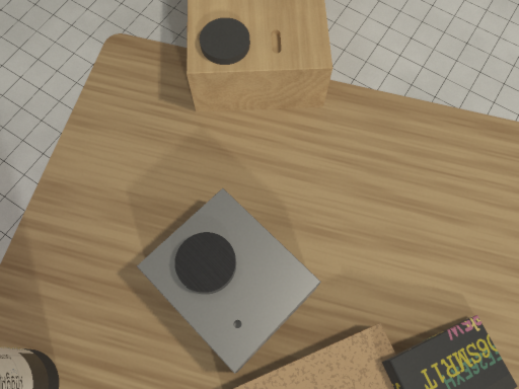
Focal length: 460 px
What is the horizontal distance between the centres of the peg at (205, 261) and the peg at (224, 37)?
about 14.1 cm

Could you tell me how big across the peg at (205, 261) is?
about 3.3 cm

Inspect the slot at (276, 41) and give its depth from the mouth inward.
about 0.4 cm

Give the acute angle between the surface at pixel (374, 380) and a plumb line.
about 90 degrees

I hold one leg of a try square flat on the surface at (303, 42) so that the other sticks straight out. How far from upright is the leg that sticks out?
about 0 degrees

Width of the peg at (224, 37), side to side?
about 3.2 cm

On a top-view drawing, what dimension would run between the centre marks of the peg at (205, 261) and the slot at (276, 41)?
about 14.8 cm

